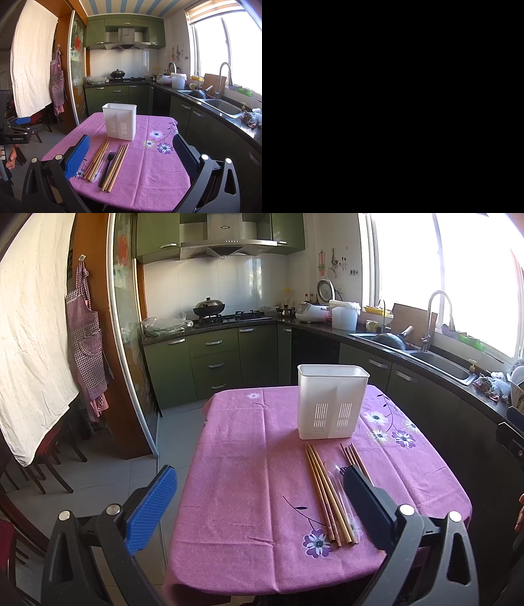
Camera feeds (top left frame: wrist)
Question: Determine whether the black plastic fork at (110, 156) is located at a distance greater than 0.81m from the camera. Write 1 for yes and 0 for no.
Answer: 0

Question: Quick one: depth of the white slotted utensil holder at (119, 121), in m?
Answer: About 0.43m.

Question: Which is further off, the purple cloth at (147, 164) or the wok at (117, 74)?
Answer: The wok.

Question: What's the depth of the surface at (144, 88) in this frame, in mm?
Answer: About 2001mm.

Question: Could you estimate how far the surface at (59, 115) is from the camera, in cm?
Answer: About 190cm.

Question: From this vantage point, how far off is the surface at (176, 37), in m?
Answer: About 1.51m.

